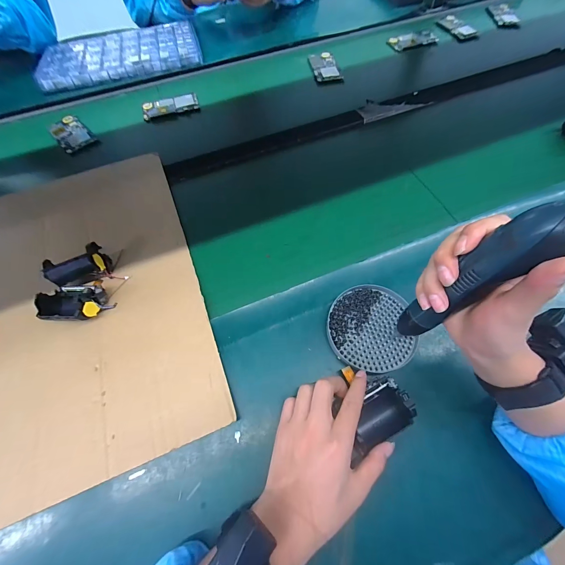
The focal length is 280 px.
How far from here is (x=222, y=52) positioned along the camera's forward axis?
0.865 meters

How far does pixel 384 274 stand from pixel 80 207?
0.527 m

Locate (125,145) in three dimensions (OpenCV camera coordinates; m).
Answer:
(-0.334, -0.292, 0.587)

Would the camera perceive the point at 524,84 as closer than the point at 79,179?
No

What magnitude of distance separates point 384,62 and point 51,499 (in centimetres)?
100.0

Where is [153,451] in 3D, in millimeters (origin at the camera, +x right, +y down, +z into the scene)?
(-144, 189, 308)

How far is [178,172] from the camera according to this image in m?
0.529

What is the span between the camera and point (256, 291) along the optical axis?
43.0cm

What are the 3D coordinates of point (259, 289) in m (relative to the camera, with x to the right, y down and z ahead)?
(-0.036, 0.011, 0.433)

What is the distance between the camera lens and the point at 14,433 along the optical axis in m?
0.337

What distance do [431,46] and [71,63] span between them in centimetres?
90.0

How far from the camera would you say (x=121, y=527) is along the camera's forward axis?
29.0cm

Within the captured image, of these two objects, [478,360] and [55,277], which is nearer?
[478,360]

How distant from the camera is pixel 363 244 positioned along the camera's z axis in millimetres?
449

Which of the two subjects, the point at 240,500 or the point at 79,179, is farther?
the point at 79,179

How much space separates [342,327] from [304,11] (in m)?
1.012

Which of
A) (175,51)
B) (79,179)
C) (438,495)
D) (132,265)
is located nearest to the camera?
(438,495)

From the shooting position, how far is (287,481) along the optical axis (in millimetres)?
262

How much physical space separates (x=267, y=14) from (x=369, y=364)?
3.509ft

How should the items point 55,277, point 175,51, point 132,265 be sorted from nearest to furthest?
point 55,277 → point 132,265 → point 175,51

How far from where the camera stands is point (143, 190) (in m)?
0.501

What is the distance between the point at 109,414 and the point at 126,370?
0.053 metres

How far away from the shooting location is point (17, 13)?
0.625m
